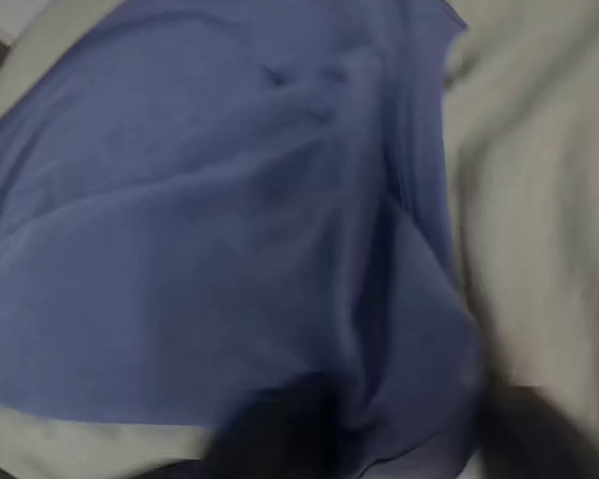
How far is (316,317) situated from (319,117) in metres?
0.083

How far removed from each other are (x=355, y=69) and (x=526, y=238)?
0.319 ft

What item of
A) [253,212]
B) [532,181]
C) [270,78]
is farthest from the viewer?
[270,78]

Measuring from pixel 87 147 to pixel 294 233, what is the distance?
6.54 inches

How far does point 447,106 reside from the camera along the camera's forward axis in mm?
134

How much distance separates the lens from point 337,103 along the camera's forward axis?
0.142 m

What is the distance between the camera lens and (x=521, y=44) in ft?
0.419

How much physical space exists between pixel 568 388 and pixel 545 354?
0.58 inches

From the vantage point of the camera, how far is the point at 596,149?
10.0cm

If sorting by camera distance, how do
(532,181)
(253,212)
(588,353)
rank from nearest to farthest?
(588,353), (532,181), (253,212)

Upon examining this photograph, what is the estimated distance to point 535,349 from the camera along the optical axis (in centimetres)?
9.4

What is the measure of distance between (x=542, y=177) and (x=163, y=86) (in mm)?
201

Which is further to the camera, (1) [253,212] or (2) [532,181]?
(1) [253,212]

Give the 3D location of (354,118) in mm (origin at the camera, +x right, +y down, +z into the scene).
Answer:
(20, -47, 134)

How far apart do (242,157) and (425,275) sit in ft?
0.297

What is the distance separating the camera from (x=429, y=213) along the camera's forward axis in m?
0.122

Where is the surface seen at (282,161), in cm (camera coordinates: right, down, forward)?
(-0.7, -3.2, 14.5)

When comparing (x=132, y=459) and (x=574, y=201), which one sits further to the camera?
(x=132, y=459)

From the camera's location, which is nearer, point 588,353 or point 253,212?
point 588,353

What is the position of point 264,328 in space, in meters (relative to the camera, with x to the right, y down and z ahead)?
(-0.013, 0.031, 0.124)

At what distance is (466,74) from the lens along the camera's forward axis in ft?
0.441

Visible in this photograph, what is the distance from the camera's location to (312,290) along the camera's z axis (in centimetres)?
12.1

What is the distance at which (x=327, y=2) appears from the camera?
0.536 feet
